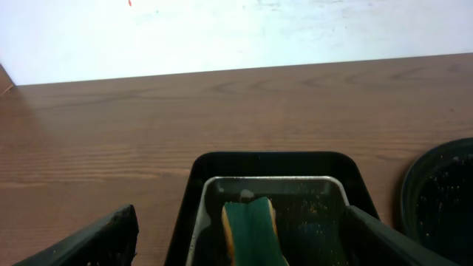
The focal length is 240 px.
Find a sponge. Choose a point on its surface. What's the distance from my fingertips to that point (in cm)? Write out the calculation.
Where the fingertips would meet: at (235, 218), depth ≈ 9.5 cm
Sponge: at (253, 247), depth ≈ 21.2 cm
Ahead = object depth - fingertip depth = 21.2 - 9.5 = 11.7 cm
Right of the fingertips ≈ 1.5 cm
Down from the fingertips ≈ 6.8 cm
Straight-line distance = √(ahead² + right² + down²) = √(11.7² + 1.5² + 6.8²) = 13.6 cm
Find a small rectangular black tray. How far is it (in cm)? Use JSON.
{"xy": [314, 163], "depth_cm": 29.3}
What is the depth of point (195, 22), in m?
0.525
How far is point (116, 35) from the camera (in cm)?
54.0
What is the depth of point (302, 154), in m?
0.287
